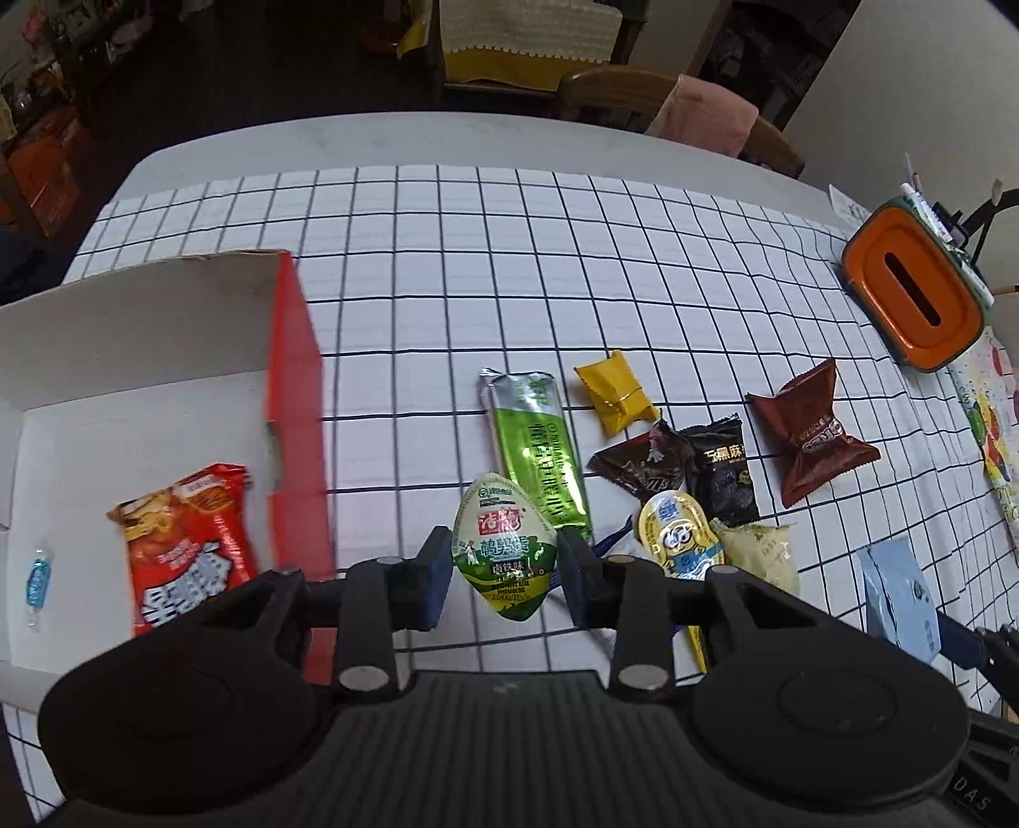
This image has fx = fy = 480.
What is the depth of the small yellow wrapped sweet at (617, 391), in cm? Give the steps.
Actual size ≈ 4.6 cm
Endpoints: (601, 360), (633, 423)
Size in the image = √((633 − 601)² + (423 − 360)²) = 71 px
Depth = focal length × actual size ÷ size in the image = 480 × 4.6 ÷ 71 = 31.1 cm
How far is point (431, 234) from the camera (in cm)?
36.3
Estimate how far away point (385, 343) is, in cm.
31.4
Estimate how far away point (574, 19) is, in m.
1.278
